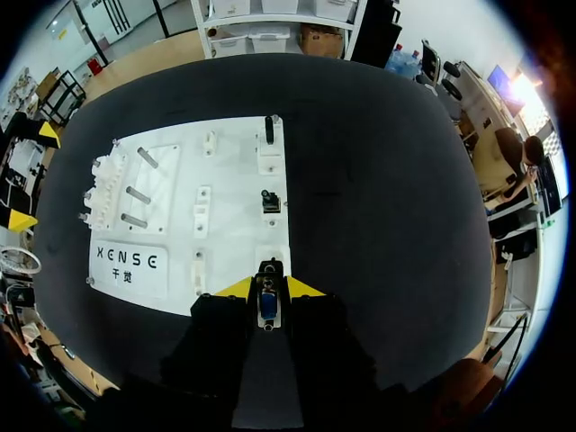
Operator: As seen in the photo, which lies farther from the camera: pixel x=360, y=130 or the board located at x=238, y=226?
Robot: pixel x=360, y=130
Operator: Who's closer to the camera, pixel x=275, y=205 or pixel x=154, y=84?
Robot: pixel x=275, y=205
Operator: Compared to pixel x=160, y=303, how much farther from the lens is pixel x=376, y=90? I need it in inches.
Robot: 4.5
Operator: what depth is pixel x=166, y=224 at
I need it in inches.
Robot: 7.6
Operator: So how far away from us is pixel x=306, y=173 in this picture? I need it in inches.
Robot: 8.8
Operator: What's the as-the-crow-flies distance from the board located at x=238, y=226 to pixel x=154, y=84? I need it in inches.
Robot: 15.3
